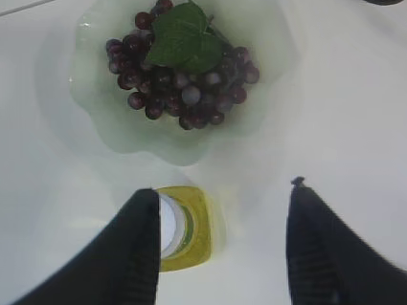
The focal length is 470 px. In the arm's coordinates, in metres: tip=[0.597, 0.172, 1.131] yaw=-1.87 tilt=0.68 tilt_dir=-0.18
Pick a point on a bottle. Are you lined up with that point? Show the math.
Bottle: at (186, 223)
Spot straight below the gripper: (251, 240)
Error right in the image ≈ -0.038 m
Error up in the image ≈ 0.009 m
Image right, in the arm's axes = (cos(yaw), sin(yaw)) = (cos(-1.87), sin(-1.87)) = (-0.295, -0.956)
Image up, in the arm's axes = (-sin(yaw), cos(yaw)) = (0.956, -0.295)
Move = error right × image right + error up × image up = -0.038 × (-0.295, -0.956) + 0.009 × (0.956, -0.295) = (0.020, 0.034) m
New position = tip + move = (0.597, 0.172) + (0.020, 0.034) = (0.617, 0.206) m
Length of the move = √(0.020² + 0.034²) = 0.039 m
Lined up (within 0.02 m)? 0.039 ≥ 0.02, so no
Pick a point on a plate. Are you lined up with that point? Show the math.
Plate: at (94, 42)
Spot straight below the gripper: (251, 240)
Error right in the image ≈ -0.166 m
Error up in the image ≈ 0.205 m
Image right, in the arm's axes = (cos(yaw), sin(yaw)) = (cos(-1.87), sin(-1.87)) = (-0.295, -0.956)
Image up, in the arm's axes = (-sin(yaw), cos(yaw)) = (0.956, -0.295)
Move = error right × image right + error up × image up = -0.166 × (-0.295, -0.956) + 0.205 × (0.956, -0.295) = (0.245, 0.098) m
New position = tip + move = (0.597, 0.172) + (0.245, 0.098) = (0.842, 0.270) m
Length of the move = √(0.245² + 0.098²) = 0.264 m
Lined up (within 0.02 m)? 0.264 ≥ 0.02, so no
